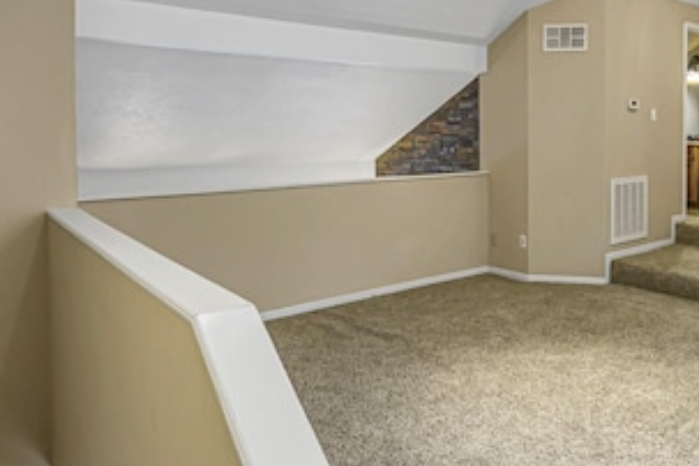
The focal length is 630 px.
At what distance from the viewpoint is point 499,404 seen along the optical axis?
9.85 feet

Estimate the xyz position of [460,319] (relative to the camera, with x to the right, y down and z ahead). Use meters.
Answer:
(0.76, 0.57, 4.27)

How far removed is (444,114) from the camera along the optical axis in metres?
5.99

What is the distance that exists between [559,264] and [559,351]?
59.8 inches

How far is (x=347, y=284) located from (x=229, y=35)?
1.94 meters

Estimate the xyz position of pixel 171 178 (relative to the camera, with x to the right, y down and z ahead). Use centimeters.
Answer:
(-127, -44, 523)

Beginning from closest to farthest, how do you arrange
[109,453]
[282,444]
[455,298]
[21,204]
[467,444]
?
[282,444] → [109,453] → [467,444] → [21,204] → [455,298]

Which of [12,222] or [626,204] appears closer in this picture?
[12,222]

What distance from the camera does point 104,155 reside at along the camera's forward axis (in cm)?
464

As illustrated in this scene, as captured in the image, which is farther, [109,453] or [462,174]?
[462,174]

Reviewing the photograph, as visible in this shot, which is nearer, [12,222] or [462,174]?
[12,222]

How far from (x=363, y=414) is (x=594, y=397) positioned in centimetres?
108

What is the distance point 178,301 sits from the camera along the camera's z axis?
149 cm

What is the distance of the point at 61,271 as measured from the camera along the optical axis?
115 inches

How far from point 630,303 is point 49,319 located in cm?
342

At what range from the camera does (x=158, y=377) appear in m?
1.67

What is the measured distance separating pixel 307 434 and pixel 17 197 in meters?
2.41

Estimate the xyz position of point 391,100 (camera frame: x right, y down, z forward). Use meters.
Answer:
(0.34, -1.04, 4.93)

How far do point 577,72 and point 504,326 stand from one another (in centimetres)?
207

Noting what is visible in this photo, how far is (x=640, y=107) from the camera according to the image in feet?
15.8

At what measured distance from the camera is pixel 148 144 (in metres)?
4.66

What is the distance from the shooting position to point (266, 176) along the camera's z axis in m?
5.44

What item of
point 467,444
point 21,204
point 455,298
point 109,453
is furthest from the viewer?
point 455,298
